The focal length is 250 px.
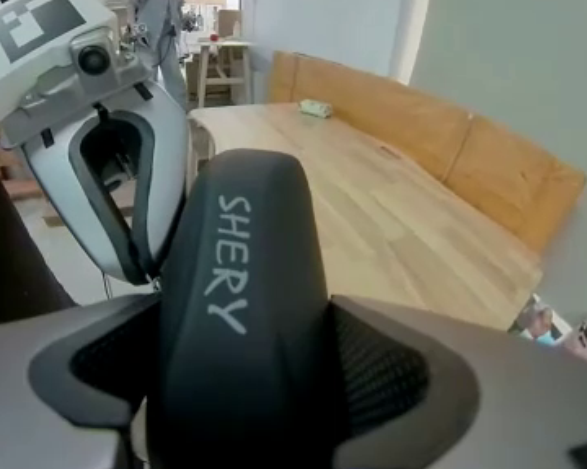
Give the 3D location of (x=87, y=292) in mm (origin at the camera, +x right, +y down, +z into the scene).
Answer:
(-1039, 361, 1027)

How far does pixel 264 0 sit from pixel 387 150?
206.9 centimetres

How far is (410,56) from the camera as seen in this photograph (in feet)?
2.988

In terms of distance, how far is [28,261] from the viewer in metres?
0.161

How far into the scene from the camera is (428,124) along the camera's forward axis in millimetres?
853

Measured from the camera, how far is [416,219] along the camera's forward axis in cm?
68.6

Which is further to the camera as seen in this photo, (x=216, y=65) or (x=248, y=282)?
(x=216, y=65)

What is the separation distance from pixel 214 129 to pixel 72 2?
3.072ft

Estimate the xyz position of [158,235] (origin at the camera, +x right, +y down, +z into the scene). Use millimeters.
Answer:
(-56, 2, 94)

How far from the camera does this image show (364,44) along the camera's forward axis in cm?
100.1

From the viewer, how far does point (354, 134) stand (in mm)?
1084

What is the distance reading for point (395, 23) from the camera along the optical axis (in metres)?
0.809

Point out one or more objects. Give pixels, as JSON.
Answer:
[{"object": "black glasses case", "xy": [235, 285]}]

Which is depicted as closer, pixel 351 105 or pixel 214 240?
pixel 214 240

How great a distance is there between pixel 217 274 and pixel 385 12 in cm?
131.8

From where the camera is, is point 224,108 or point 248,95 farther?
point 248,95

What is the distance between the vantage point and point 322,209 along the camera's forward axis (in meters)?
0.653

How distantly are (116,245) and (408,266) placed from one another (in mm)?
576
